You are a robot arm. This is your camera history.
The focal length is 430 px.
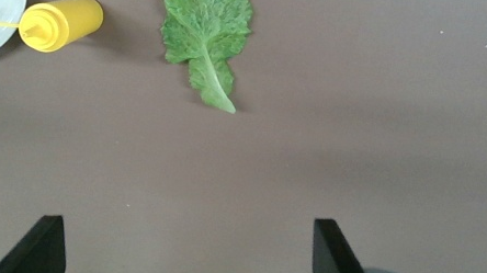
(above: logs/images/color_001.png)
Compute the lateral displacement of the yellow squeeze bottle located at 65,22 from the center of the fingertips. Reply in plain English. From here, 13.9 centimetres left.
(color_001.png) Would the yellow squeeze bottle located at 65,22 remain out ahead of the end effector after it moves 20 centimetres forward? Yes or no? yes
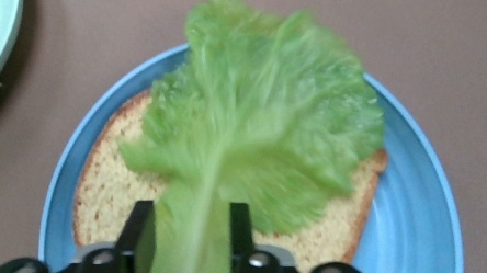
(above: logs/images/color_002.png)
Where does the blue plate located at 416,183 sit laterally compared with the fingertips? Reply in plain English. Estimate: 10.2 centimetres right.
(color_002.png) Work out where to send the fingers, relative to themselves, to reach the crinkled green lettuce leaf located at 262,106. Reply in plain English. Estimate: 3.0 centimetres right, 4.1 centimetres up and 3.7 centimetres forward.
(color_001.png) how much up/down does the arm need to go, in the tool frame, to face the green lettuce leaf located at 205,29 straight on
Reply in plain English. About 7.4 centimetres up.
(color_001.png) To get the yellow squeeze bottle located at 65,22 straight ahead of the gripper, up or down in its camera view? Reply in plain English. Up, in the image.
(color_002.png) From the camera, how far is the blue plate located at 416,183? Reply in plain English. 19.7 centimetres from the camera.
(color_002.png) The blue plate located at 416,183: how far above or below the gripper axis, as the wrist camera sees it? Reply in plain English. The blue plate located at 416,183 is 0.5 centimetres up.
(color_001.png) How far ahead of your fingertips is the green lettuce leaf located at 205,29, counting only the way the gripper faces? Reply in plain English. About 37.8 centimetres.
